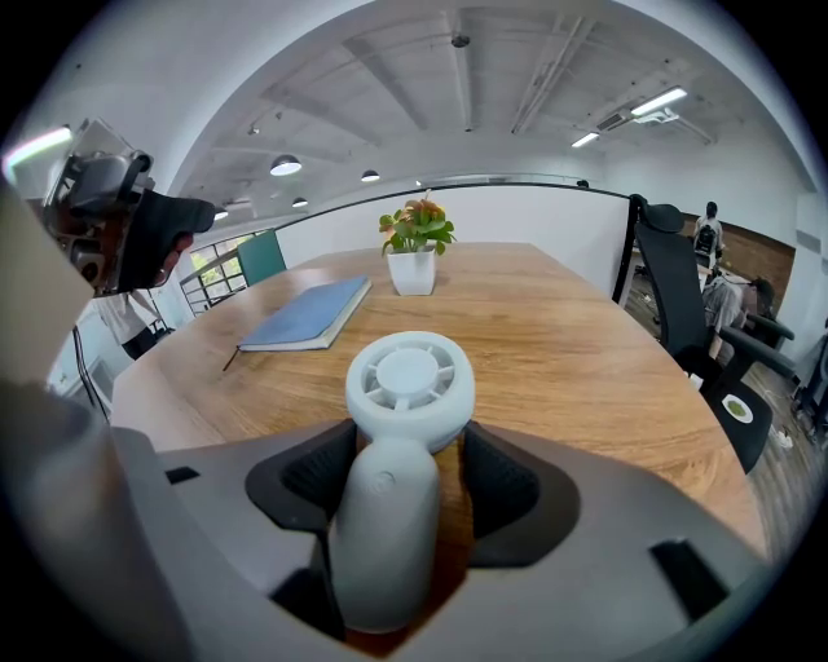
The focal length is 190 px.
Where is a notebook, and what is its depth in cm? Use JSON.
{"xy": [315, 318], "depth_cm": 24.3}
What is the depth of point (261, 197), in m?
4.37
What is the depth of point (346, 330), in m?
0.23
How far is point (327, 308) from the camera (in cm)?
26.6
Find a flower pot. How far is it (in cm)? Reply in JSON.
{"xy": [412, 269], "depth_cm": 27.5}
